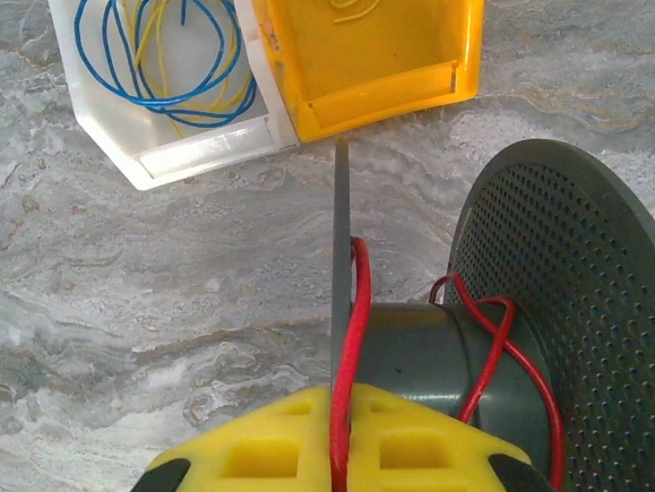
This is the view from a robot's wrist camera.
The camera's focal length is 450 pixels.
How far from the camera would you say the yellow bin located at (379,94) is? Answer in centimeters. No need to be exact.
28 cm
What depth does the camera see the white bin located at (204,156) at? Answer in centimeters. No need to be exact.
30 cm
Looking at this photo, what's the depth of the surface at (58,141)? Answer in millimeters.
352 mm
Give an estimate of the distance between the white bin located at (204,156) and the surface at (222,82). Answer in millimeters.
61 mm
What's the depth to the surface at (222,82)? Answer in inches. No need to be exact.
12 in
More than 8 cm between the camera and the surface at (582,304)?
Yes
